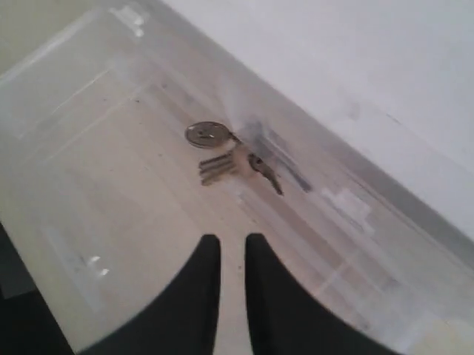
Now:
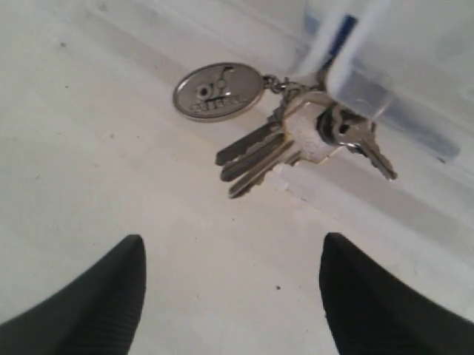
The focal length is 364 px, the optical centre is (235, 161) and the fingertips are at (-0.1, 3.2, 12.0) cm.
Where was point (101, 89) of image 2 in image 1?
[155, 128]
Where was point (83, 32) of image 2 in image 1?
[151, 97]
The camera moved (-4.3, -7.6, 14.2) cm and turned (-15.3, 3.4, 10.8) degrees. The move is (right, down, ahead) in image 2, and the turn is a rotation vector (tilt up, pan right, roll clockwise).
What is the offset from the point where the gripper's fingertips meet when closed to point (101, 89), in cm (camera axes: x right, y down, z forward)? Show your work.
In image 1: (155, 128)
Lens distortion: small
With the camera's turn undone = (155, 128) rotated by (15.3, -3.4, -10.8) degrees = (112, 44)
Disparity in y = 44 - 89 = -45 px
Pixels from centre = 44 - 161 = -117 px
Depth = (focal length · move down - pixels from centre · move ahead) / disparity = (364 · (-7.6) - (-117) · 14.2) / (-45) = (-2766.4 - (-1661.4)) / (-45) = -1105 / (-45) = 24.6 cm
Right of the camera = (x - centre x) · depth / focal length = (101 - 235) · 24.6 / 364 = -9.1 cm
Down from the camera = (y - centre y) · depth / focal length = (89 - 161) · 24.6 / 364 = -4.9 cm
Offset = (right, down, depth) - fingertips = (-9.1, -4.9, 24.6) - (-0.1, 3.2, 12.0) = (-9.0, -8.1, 12.6) cm
Between the fingers? no
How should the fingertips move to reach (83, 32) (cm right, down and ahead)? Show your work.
In image 1: (151, 97)
Lens distortion: small
With the camera's turn undone = (151, 97) rotated by (15.3, -3.4, -10.8) degrees = (98, 9)
Disparity in y = 9 - 32 = -23 px
Pixels from centre = 9 - 161 = -152 px
Depth = (focal length · move down - pixels from centre · move ahead) / disparity = (364 · (-7.6) - (-152) · 14.2) / (-23) = (-2766.4 - (-2158.4)) / (-23) = -608 / (-23) = 26.4 cm
Right of the camera = (x - centre x) · depth / focal length = (83 - 235) · 26.4 / 364 = -11.0 cm
Down from the camera = (y - centre y) · depth / focal length = (32 - 161) · 26.4 / 364 = -9.4 cm
Offset = (right, down, depth) - fingertips = (-11.0, -9.4, 26.4) - (-0.1, 3.2, 12.0) = (-10.9, -12.6, 14.4) cm
Between the fingers? no
